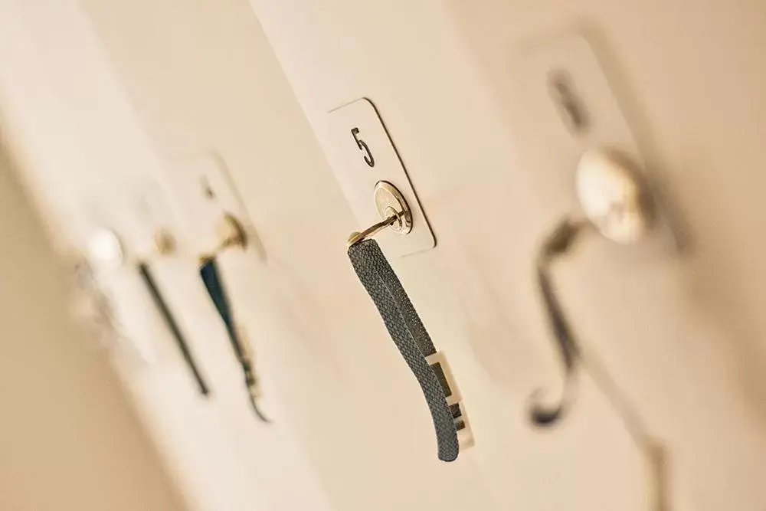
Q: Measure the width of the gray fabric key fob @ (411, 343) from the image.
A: about 1.3 centimeters
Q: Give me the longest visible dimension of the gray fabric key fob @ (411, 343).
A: about 9.0 centimeters
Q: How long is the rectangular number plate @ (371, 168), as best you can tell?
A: about 6.3 centimeters
